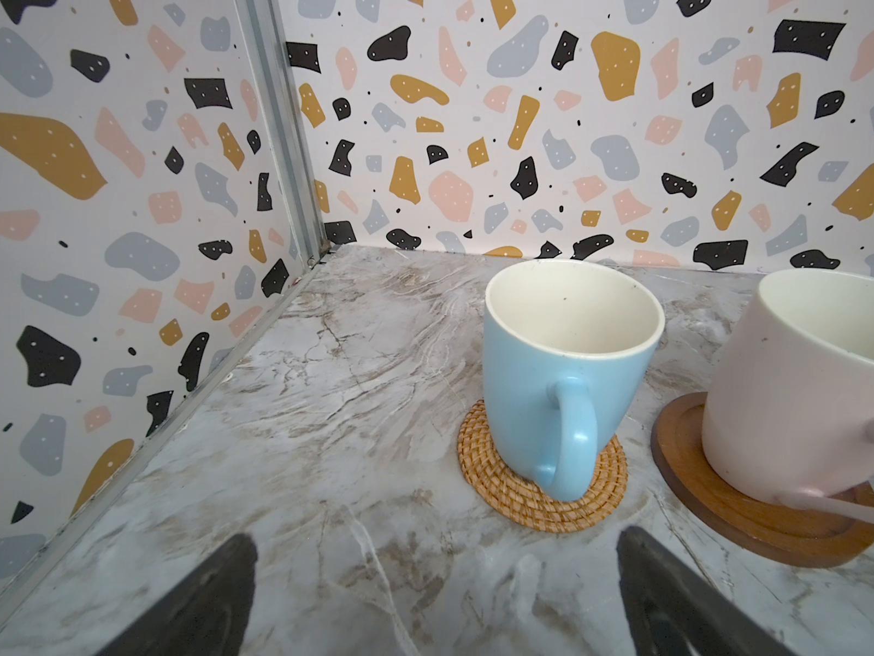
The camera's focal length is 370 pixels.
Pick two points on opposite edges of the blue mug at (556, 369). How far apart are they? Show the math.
True size ≈ 7.4 cm
Edges: (484, 333), (629, 406)
Size in pixels = √((629 − 484)² + (406 − 333)²) = 162 px
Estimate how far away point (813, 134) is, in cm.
37.1
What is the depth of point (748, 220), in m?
0.424
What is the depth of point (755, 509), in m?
0.205
